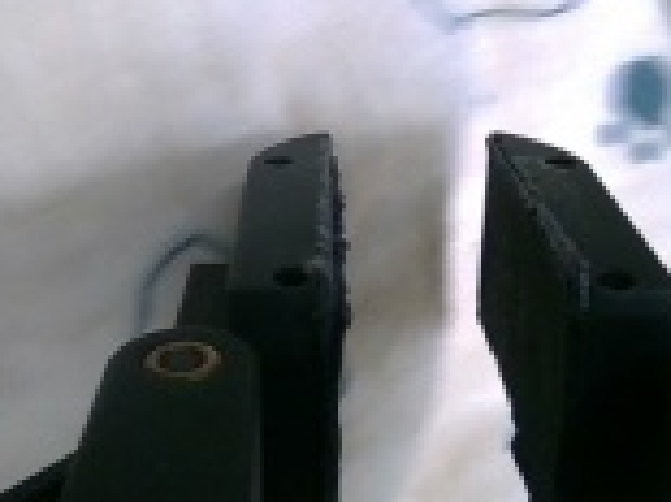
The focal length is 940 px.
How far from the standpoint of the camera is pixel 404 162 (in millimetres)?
101

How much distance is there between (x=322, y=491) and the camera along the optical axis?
3.07 inches

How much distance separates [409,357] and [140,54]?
0.044 metres

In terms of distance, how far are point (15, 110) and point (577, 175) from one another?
0.173 ft

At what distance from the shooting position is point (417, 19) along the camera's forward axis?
0.323 ft

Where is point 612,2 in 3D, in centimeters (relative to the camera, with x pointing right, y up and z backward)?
(4.0, 3.6, -13.4)

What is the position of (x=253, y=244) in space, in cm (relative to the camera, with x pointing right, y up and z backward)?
(-0.7, 0.1, -7.8)

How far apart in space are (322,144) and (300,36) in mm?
11

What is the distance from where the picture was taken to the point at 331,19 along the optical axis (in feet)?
0.303

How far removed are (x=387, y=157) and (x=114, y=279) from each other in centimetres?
3.2

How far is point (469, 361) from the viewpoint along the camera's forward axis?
0.106 meters

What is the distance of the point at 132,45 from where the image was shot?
82 mm

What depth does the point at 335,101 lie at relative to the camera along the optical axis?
0.094 meters

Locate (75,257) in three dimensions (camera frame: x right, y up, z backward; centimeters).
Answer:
(-2.3, 0.0, -8.5)

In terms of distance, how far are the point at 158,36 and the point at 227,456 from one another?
0.132ft

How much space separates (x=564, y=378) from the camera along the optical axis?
77 millimetres

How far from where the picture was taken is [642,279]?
75mm

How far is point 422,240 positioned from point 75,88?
0.043m
